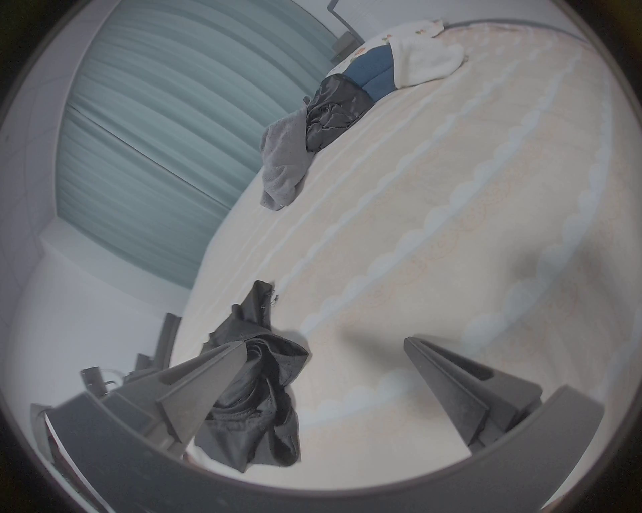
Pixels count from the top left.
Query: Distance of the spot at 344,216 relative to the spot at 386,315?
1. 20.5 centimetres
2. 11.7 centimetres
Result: 2
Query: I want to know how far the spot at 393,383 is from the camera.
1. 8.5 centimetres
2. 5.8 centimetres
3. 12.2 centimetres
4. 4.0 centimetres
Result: 1
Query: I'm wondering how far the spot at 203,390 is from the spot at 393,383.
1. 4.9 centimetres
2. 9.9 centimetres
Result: 2
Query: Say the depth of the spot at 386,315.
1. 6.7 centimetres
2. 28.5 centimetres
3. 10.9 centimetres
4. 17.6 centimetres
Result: 3
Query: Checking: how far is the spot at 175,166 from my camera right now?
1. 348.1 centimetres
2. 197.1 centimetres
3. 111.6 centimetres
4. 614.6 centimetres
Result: 3
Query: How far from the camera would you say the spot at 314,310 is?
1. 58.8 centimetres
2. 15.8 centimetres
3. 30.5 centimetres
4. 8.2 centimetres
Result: 2
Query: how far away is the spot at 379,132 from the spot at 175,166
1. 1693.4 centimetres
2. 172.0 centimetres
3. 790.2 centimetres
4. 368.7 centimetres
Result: 2
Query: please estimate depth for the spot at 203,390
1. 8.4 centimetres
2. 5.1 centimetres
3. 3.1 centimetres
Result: 2
